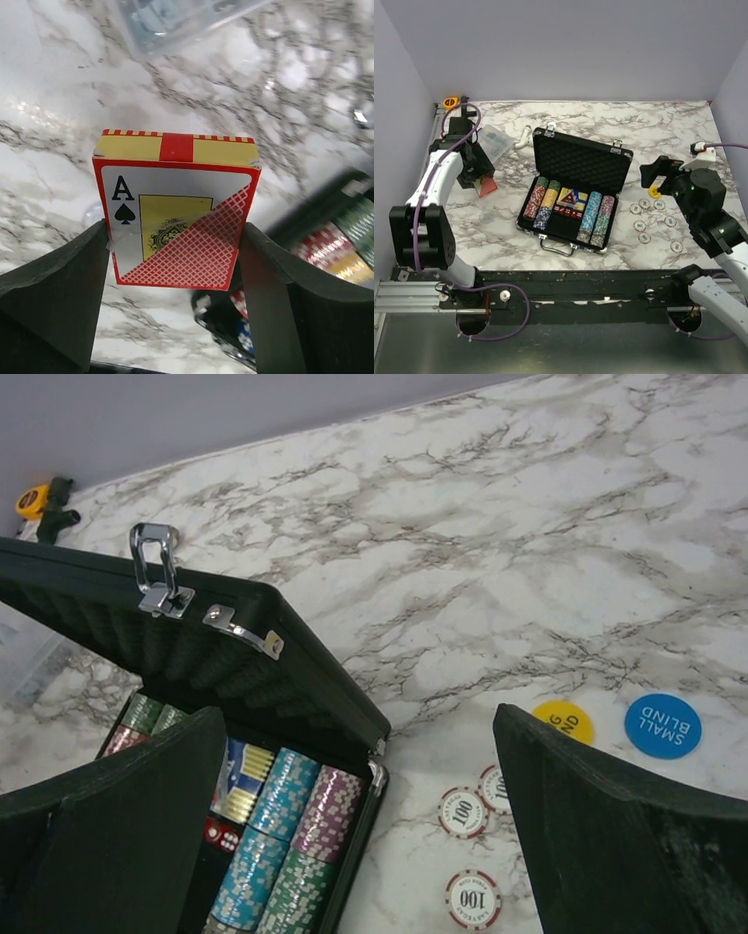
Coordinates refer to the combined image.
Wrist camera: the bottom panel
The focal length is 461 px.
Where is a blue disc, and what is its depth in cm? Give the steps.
Position in the image: (663, 724)
Edge pixels: (663, 694), (663, 758)
Apparent size = 758 - 694 = 64 px
Physical size: about 4.9 cm
Depth = focal length * physical size / apparent size = 461 * 4.9 / 64 = 35.3 cm
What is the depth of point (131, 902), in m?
0.091
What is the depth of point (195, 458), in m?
0.694
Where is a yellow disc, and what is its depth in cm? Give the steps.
Position in the image: (564, 719)
Edge pixels: (543, 702), (593, 732)
Apparent size = sqrt((593 - 543)^2 + (732 - 702)^2) = 58 px
Physical size: about 4.5 cm
Depth = focal length * physical size / apparent size = 461 * 4.5 / 58 = 35.8 cm
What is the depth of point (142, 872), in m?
0.096
